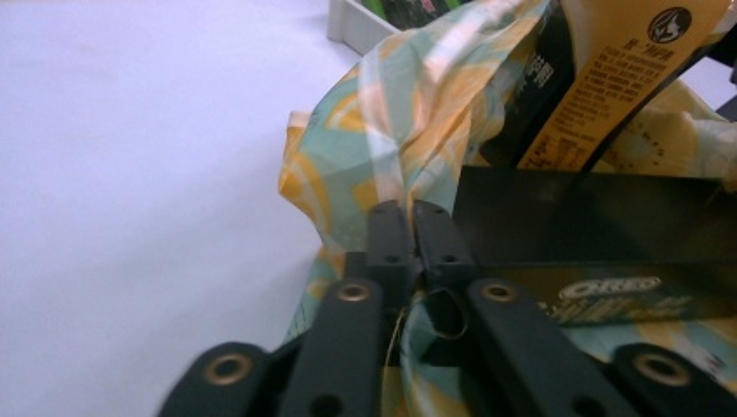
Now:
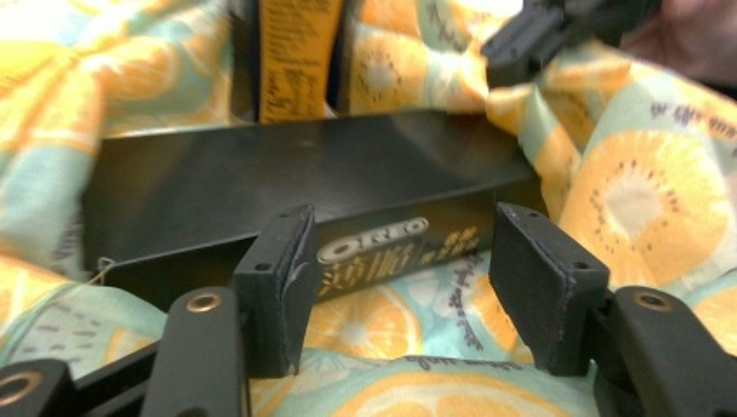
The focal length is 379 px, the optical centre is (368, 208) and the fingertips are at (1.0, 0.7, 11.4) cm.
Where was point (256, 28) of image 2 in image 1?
[555, 100]
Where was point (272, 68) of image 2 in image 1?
[549, 134]
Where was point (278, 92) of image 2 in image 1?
[544, 154]
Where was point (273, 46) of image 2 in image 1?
[563, 117]
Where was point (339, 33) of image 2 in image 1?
[627, 119]
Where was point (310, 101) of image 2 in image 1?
[567, 168]
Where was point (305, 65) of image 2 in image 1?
[581, 138]
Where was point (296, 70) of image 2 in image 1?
[571, 140]
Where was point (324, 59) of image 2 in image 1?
[600, 137]
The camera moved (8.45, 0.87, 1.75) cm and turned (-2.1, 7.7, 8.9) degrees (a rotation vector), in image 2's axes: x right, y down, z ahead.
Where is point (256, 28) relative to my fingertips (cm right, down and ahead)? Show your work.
In image 1: (555, 100)
Lens distortion: small
With the camera's turn undone = (555, 100) rotated by (2.1, -7.7, -8.9) degrees = (478, 68)
Parallax in x = 478 - 256 = 222 px
Pixels from centre = 478 - 368 = 110 px
Depth = (focal length × move right - pixels from centre × move ahead) / parallax = (379 × 8.45 - 110 × 1.75) / 222 = (3202.55 - 192.5) / 222 = 3010.05 / 222 = 13.6 cm
Right of the camera = (x - centre x) × depth / focal length = (256 - 368) × 13.6 / 379 = -4.0 cm
Down from the camera = (y - centre y) × depth / focal length = (28 - 208) × 13.6 / 379 = -6.5 cm
Offset = (right, down, depth) - fingertips = (-4.0, -6.5, 13.6) - (1.0, 0.7, 11.4) = (-5.0, -7.2, 2.2) cm
Between the fingers? no
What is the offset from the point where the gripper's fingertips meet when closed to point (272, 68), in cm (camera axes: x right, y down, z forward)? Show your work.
In image 1: (549, 134)
Lens distortion: small
With the camera's turn undone = (549, 134) rotated by (2.1, -7.7, -8.9) degrees = (478, 101)
Parallax in x = 478 - 272 = 206 px
Pixels from centre = 478 - 368 = 110 px
Depth = (focal length × move right - pixels from centre × move ahead) / parallax = (379 × 8.45 - 110 × 1.75) / 206 = (3202.55 - 192.5) / 206 = 3010.05 / 206 = 14.6 cm
Right of the camera = (x - centre x) × depth / focal length = (272 - 368) × 14.6 / 379 = -3.7 cm
Down from the camera = (y - centre y) × depth / focal length = (68 - 208) × 14.6 / 379 = -5.4 cm
Offset = (right, down, depth) - fingertips = (-3.7, -5.4, 14.6) - (1.0, 0.7, 11.4) = (-4.7, -6.1, 3.2) cm
Between the fingers? no
